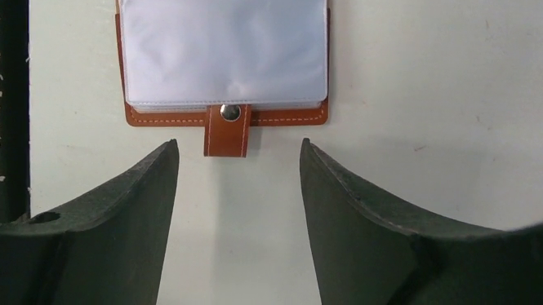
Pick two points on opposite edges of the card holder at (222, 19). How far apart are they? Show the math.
Physical span ≈ 9.9 cm
Edges: (117, 35), (328, 35)
Apparent span = 328 − 117 = 211 px
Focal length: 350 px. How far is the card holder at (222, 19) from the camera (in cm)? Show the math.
Distance from the camera = focal length × physical span ÷ apparent span = 350 × 9.9 ÷ 211 = 16.4 cm
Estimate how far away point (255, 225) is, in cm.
19.9
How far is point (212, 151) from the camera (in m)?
0.173
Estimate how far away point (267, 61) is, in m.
0.166
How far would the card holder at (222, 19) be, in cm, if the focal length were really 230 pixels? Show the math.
Distance from the camera = focal length × physical span ÷ apparent span = 230 × 9.9 ÷ 211 = 10.8 cm
